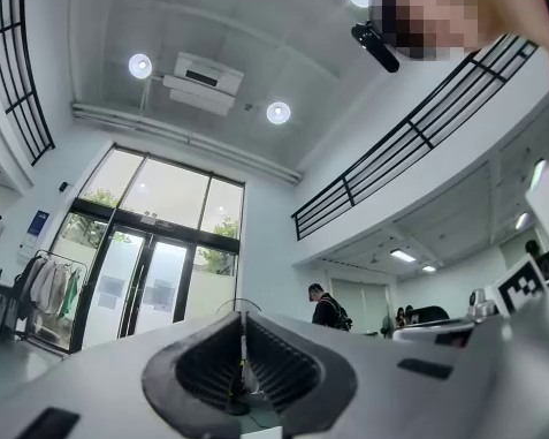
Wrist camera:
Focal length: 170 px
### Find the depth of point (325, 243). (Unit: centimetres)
338.7

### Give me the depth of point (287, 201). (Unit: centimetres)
504.1

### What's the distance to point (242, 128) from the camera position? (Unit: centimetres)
474.6

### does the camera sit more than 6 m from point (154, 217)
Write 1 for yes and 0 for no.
0

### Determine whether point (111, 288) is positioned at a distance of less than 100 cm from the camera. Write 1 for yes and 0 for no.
0

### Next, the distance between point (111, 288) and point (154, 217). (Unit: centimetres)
162.8

